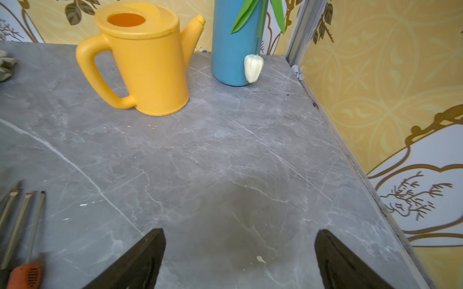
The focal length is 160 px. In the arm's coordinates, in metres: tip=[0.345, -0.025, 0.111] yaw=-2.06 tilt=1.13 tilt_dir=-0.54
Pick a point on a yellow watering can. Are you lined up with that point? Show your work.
Yellow watering can: pixel (147, 60)
Spot straight below the gripper: (224, 257)
Error right in the picture: about -0.113 m
Error up in the picture: about 0.186 m
Picture right, in the arm's axes = (cos(yaw), sin(yaw)) = (cos(-2.06), sin(-2.06)) = (-0.470, -0.883)
Picture up, in the arm's axes = (-sin(yaw), cos(yaw)) = (0.883, -0.470)
Move = error right * picture right + error up * picture up = -0.113 * (-0.470, -0.883) + 0.186 * (0.883, -0.470) = (0.217, 0.012) m
Target = tip + move = (0.345, -0.025) + (0.217, 0.012) = (0.562, -0.013) m
Length of the move = sqrt(0.217^2 + 0.012^2) = 0.217 m
Lined up (within 0.02 m)? 0.217 >= 0.02, so no
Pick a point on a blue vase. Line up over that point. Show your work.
Blue vase: pixel (232, 42)
Spot straight below the gripper: (224, 257)
Error right in the picture: about -0.004 m
Error up in the picture: about 0.280 m
Picture right, in the arm's axes = (cos(yaw), sin(yaw)) = (cos(-2.06), sin(-2.06)) = (-0.470, -0.883)
Picture up, in the arm's axes = (-sin(yaw), cos(yaw)) = (0.883, -0.470)
Move = error right * picture right + error up * picture up = -0.004 * (-0.470, -0.883) + 0.280 * (0.883, -0.470) = (0.249, -0.128) m
Target = tip + move = (0.345, -0.025) + (0.249, -0.128) = (0.594, -0.153) m
Length of the move = sqrt(0.249^2 + (-0.128)^2) = 0.280 m
Lined up before the move (within 0.02 m)? 0.280 >= 0.02, so no
